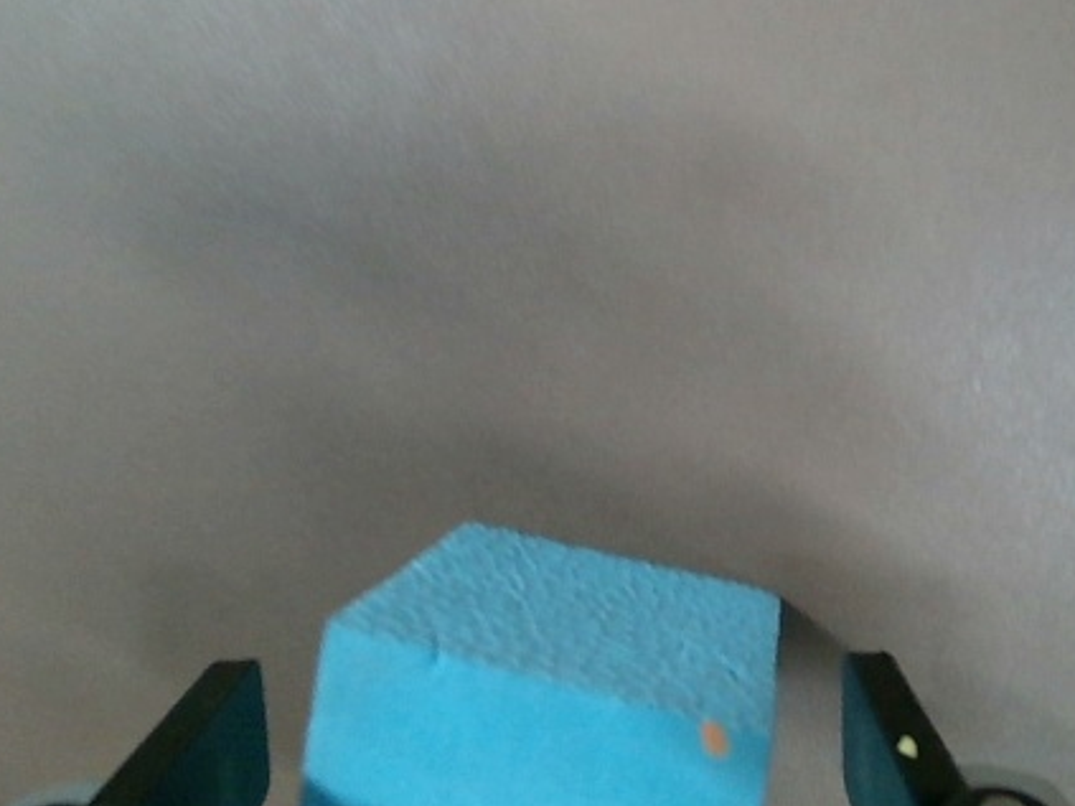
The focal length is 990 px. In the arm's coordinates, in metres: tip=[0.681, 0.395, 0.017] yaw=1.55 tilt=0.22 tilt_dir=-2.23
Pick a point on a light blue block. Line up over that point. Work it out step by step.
Light blue block: at (540, 738)
Where the gripper would land: (556, 667)
Gap right in the picture ≈ 0.009 m
Gap up in the picture ≈ 0.007 m, ignoring height (the point only appears below the landing spot because of the viewpoint)
Picture right, in the arm's axes = (cos(yaw), sin(yaw)) = (cos(1.55), sin(1.55)) = (0.021, 1.000)
Picture up, in the arm's axes = (-sin(yaw), cos(yaw)) = (-1.000, 0.021)
Move = gap right × picture right + gap up × picture up = 0.009 × (0.021, 1.000) + 0.007 × (-1.000, 0.021) = (-0.007, 0.009) m
Target = tip + move = (0.681, 0.395) + (-0.007, 0.009) = (0.674, 0.404) m
Distance to move = √((-0.007)² + 0.009²) = 0.011 m
Lined up to begin with (within 0.02 m)? 0.011 < 0.02, so yes
